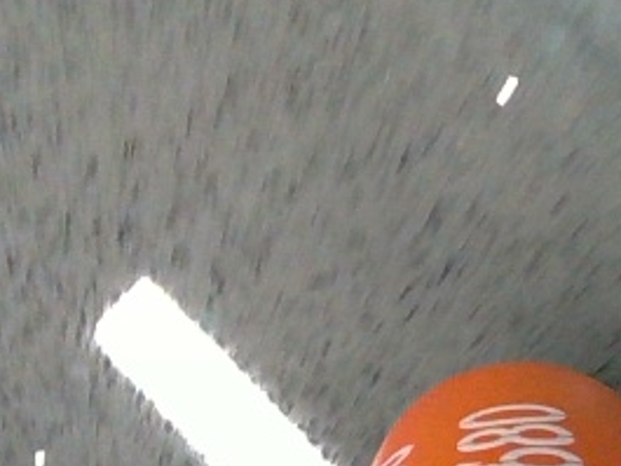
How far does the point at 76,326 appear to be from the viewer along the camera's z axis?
213 millimetres

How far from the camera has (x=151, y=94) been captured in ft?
0.709

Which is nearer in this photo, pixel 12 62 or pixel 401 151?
pixel 401 151

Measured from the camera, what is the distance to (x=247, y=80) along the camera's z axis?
0.212 metres

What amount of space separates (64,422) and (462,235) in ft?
0.319

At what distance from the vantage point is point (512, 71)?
200 millimetres

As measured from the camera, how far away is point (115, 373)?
210 millimetres

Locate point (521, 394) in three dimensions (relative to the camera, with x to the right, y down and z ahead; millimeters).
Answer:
(25, 20, 110)

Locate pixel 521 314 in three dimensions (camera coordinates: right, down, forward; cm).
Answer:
(4.4, 1.7, 19.3)

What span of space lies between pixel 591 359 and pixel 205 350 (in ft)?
0.273

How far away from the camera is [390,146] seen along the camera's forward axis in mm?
204

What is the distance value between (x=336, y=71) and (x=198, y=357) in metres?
0.069

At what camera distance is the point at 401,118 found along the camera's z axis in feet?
0.669

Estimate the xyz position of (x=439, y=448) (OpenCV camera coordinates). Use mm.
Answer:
(14, 23, 97)

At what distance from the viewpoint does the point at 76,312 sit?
0.214 m

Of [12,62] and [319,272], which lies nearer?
[319,272]

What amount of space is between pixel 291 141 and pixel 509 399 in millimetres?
110

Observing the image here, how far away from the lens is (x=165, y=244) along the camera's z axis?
0.211 m

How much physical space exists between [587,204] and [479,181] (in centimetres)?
2.3

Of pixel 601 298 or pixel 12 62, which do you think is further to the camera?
pixel 12 62

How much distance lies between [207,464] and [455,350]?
60 mm
